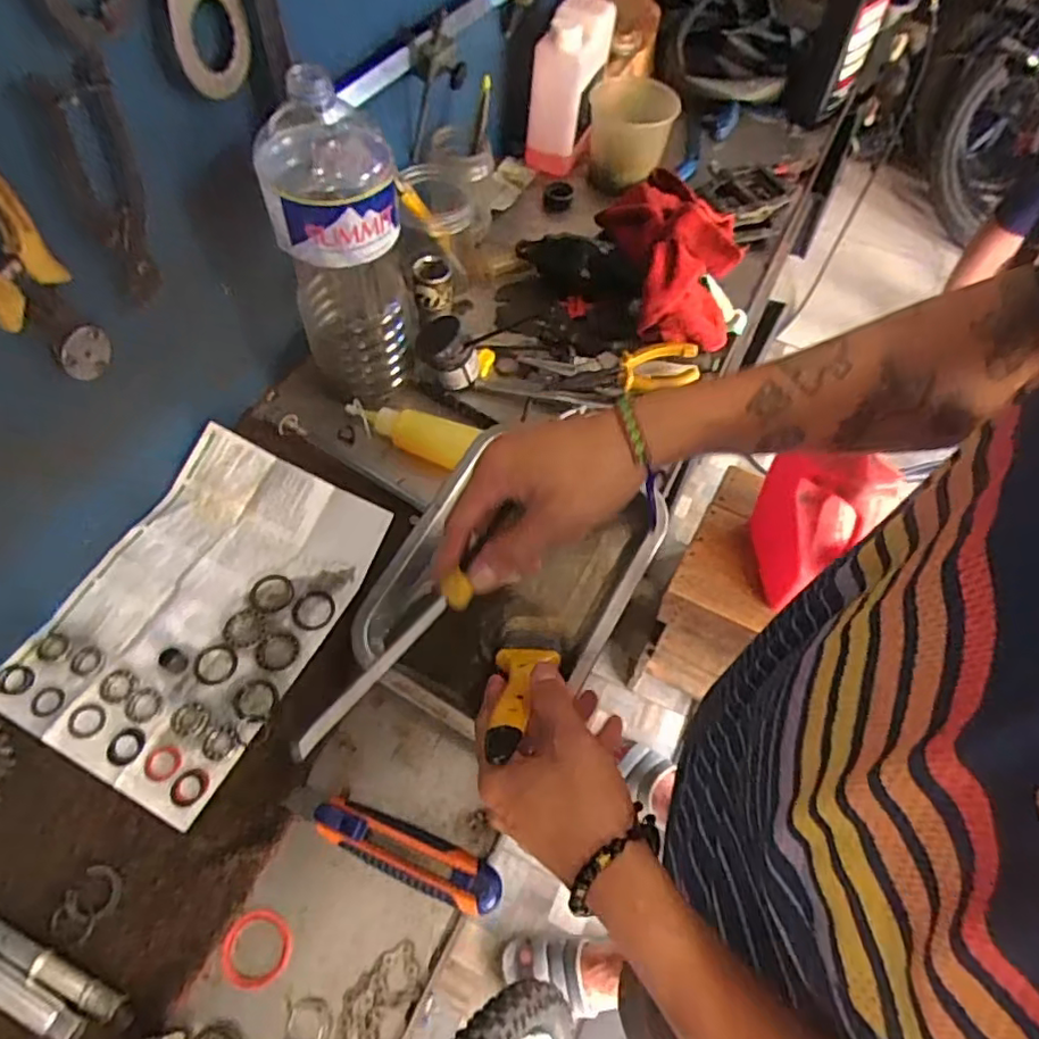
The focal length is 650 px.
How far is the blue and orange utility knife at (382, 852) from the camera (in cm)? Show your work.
Edges: (292, 794), (501, 900)
Real span parallel to the image plane ~ 16.6 cm
Apparent span = sqrt((501 - 292)**2 + (900 - 794)**2) = 234 px
Depth = focal length * real span / apparent span = 650 * 16.6 / 234 = 46.1 cm
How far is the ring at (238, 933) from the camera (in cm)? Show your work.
Edges: (256, 909), (256, 989)
Real span parallel to the image plane ~ 5.5 cm
Apparent span = 989 - 909 = 80 px
Depth = focal length * real span / apparent span = 650 * 5.5 / 80 = 44.7 cm
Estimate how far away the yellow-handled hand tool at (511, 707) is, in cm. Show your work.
Edges: (519, 616), (503, 764)
Real span parallel to the image plane ~ 10.8 cm
Apparent span = sqrt((519 - 503)**2 + (764 - 616)**2) = 149 px
Depth = focal length * real span / apparent span = 650 * 10.8 / 149 = 47.1 cm
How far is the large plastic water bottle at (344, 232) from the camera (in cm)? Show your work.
Edges: (294, 65), (389, 399)
Real span parallel to the image plane ~ 30.6 cm
Apparent span = sqrt((389 - 294)**2 + (399 - 65)**2) = 347 px
Depth = focal length * real span / apparent span = 650 * 30.6 / 347 = 57.3 cm
